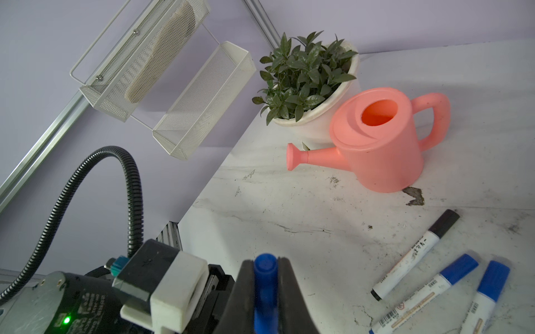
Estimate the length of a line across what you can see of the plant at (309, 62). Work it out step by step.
True size: about 17.4 cm
Edges: (255, 103), (342, 39)
Size in the image = sqrt((342 - 255)^2 + (103 - 39)^2) = 108 px
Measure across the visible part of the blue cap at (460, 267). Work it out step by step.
True size: about 3.5 cm
Edges: (446, 279), (473, 258)
Size in the image = sqrt((473 - 446)^2 + (279 - 258)^2) = 34 px
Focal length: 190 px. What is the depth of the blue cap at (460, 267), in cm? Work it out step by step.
Depth = focal length * true size / size in the image = 190 * 3.5 / 34 = 19.6 cm
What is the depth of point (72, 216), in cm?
54.7
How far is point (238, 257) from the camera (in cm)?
41.4
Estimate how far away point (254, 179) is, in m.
0.514
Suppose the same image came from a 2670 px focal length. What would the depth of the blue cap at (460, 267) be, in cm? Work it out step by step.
Depth = focal length * true size / size in the image = 2670 * 3.5 / 34 = 274.9 cm
